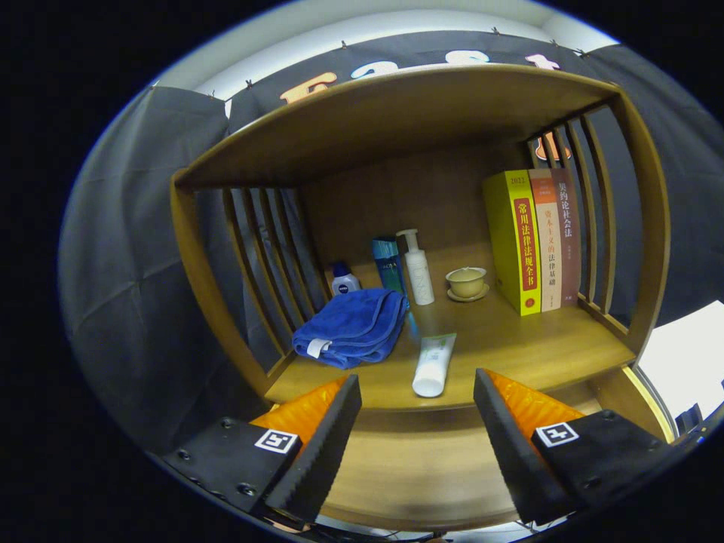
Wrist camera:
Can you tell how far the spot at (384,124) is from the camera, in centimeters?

26 cm

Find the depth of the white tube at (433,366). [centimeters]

26 cm

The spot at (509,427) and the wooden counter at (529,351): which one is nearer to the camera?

The spot at (509,427)

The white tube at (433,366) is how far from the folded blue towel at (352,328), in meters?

0.15 m

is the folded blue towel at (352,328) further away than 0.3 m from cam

Yes

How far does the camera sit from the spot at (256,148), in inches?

9 in

